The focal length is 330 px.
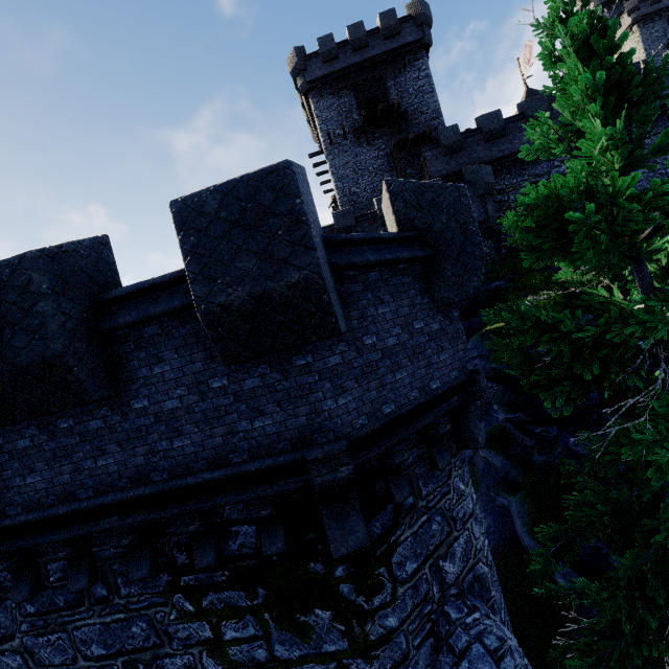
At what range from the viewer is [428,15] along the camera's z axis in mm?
26062

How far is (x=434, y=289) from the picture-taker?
5.47 metres

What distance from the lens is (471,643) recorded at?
4895mm

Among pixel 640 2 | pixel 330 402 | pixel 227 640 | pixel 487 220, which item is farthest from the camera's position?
pixel 640 2

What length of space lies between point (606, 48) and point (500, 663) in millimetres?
8693

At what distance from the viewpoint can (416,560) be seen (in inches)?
198

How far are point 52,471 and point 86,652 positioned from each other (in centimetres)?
300

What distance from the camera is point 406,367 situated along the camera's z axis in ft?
16.0

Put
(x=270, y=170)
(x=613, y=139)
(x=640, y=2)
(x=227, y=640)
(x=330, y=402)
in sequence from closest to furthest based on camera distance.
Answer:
(x=270, y=170) → (x=330, y=402) → (x=613, y=139) → (x=227, y=640) → (x=640, y=2)

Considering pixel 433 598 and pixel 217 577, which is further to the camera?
pixel 433 598

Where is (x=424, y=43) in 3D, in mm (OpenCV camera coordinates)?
(7091, -22832, 26234)

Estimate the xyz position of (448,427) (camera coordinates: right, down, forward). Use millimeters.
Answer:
(1853, 1497, 5414)

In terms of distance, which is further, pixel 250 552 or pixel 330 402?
pixel 250 552

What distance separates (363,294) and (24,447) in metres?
5.02

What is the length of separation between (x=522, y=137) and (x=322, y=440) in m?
28.5

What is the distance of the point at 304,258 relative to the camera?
3258 mm

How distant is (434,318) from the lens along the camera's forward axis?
17.9 feet

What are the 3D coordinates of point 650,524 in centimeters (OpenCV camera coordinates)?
(403, 242, 426)

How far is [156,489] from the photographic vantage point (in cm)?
417

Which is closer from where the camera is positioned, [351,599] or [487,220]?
[351,599]

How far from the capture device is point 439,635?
5004mm

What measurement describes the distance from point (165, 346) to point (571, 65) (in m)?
6.66

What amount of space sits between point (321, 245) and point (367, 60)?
31281 millimetres
